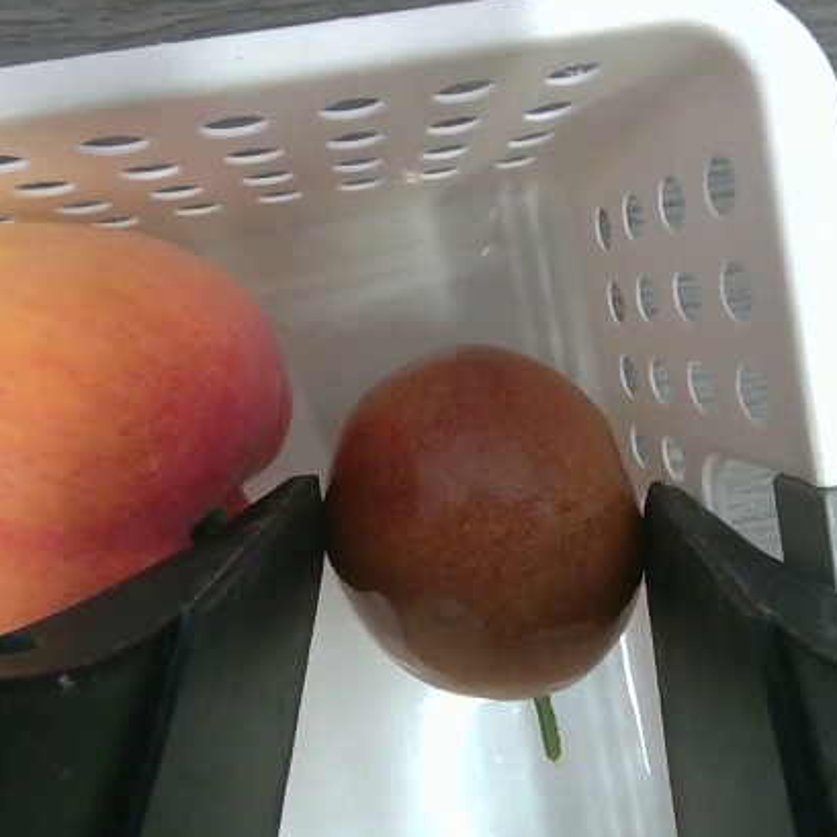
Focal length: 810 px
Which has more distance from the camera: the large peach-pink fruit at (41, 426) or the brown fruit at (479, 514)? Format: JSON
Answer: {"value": "brown fruit"}
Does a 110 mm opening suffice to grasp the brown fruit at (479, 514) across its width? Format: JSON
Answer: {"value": true}
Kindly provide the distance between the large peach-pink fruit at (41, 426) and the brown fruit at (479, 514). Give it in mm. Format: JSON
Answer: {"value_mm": 57}
